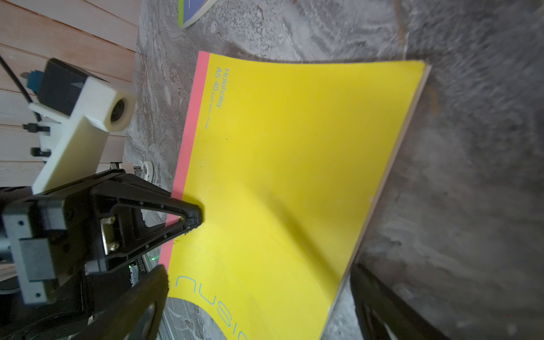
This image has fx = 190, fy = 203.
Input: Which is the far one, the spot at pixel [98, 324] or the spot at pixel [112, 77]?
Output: the spot at pixel [112, 77]
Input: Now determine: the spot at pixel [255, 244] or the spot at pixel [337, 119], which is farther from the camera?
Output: the spot at pixel [255, 244]
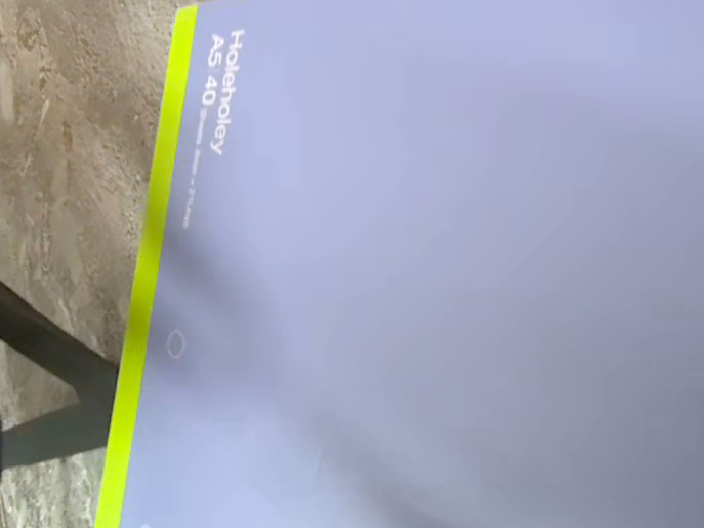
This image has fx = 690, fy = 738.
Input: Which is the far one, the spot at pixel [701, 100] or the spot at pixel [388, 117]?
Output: the spot at pixel [388, 117]
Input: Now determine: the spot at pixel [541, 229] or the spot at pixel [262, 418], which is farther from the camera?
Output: the spot at pixel [262, 418]
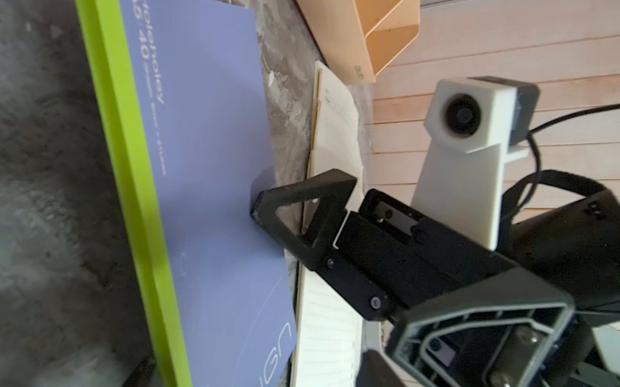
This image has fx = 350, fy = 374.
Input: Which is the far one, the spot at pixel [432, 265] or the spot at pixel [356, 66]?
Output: the spot at pixel [356, 66]
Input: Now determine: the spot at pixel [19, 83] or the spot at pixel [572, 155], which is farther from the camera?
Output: the spot at pixel [572, 155]
